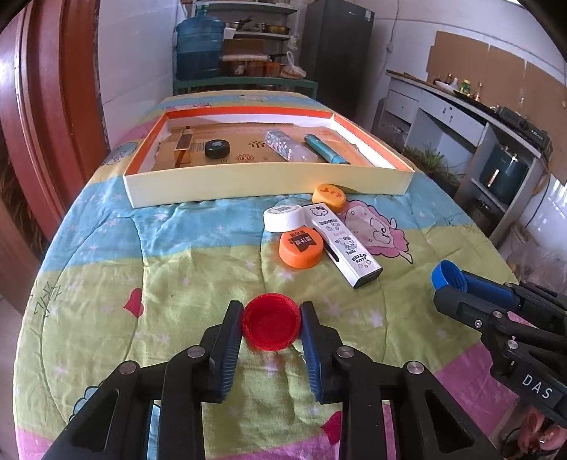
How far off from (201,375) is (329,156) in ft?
0.87

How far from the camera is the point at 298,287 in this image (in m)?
0.14

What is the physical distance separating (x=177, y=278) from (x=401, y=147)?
1757 mm

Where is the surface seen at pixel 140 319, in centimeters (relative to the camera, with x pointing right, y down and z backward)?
(-8.2, 5.0, -10.7)

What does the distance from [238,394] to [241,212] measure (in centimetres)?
13.5

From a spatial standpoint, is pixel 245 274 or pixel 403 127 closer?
pixel 245 274

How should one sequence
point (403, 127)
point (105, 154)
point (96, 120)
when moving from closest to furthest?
point (96, 120) → point (105, 154) → point (403, 127)

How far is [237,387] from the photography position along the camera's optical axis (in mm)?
92

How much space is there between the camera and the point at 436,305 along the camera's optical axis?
0.13 m

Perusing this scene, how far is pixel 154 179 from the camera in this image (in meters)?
0.16

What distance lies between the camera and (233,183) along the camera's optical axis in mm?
190

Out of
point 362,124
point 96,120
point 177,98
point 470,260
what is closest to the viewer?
point 470,260

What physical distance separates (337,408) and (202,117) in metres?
0.41

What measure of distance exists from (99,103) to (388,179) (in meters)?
0.41

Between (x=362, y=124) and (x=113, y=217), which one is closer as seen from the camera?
(x=113, y=217)

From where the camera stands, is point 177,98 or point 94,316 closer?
point 94,316

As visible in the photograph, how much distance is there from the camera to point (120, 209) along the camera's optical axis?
0.17m

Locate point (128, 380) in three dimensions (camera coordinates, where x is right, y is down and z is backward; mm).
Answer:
(-47, 45, -47)

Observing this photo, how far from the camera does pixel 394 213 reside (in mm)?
220

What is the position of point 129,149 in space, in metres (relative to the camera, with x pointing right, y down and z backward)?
(-0.221, -0.122, -0.268)

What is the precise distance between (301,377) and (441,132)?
72.81 inches

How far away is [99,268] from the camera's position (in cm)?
12.5

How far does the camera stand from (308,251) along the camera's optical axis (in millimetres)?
150
